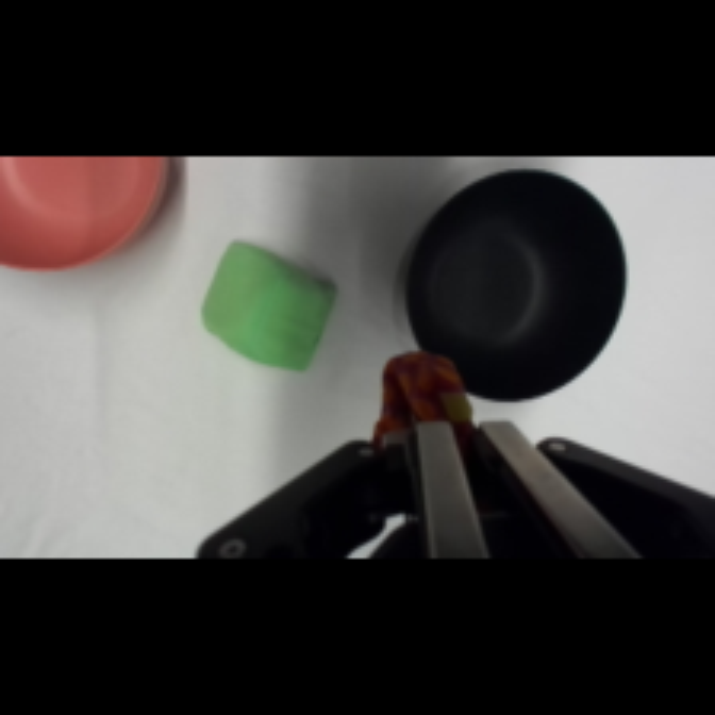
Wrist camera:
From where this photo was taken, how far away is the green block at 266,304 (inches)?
11.8in

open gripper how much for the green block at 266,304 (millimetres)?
100mm

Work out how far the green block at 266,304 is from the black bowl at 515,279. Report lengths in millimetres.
224mm

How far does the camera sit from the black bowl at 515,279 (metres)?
0.354m

